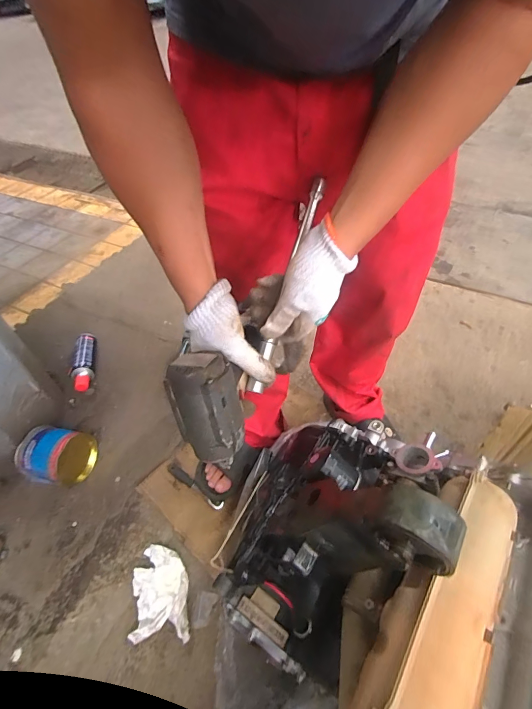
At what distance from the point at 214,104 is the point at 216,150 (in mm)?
50

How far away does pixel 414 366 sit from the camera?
1061 millimetres

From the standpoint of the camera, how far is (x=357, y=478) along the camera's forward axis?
56.2cm

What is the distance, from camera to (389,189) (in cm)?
34.5

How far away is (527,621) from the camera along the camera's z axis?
39.8 centimetres

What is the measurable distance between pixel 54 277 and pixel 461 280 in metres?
1.524

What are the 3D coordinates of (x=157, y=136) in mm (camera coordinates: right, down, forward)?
(-99, -199, 329)

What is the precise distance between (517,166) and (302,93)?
6.908 ft

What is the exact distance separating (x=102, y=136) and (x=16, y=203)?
1941mm

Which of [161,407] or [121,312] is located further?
[121,312]

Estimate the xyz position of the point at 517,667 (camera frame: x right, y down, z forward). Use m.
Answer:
(0.261, 0.325, 0.375)

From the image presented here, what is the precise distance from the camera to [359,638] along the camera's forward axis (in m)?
0.408

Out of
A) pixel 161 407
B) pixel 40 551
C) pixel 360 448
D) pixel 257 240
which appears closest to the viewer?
pixel 257 240

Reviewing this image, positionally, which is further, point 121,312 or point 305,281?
point 121,312

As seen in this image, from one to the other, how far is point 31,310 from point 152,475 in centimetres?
85.3

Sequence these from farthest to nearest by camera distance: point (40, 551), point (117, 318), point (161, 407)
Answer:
point (117, 318), point (161, 407), point (40, 551)

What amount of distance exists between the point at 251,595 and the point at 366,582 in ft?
0.519

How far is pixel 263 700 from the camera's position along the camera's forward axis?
0.588 meters

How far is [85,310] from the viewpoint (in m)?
1.267

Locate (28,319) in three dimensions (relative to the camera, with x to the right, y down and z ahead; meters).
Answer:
(-0.822, -0.122, 1.251)

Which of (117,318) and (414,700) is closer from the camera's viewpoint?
(414,700)

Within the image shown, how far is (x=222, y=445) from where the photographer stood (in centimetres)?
37.8

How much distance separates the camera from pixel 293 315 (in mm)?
423
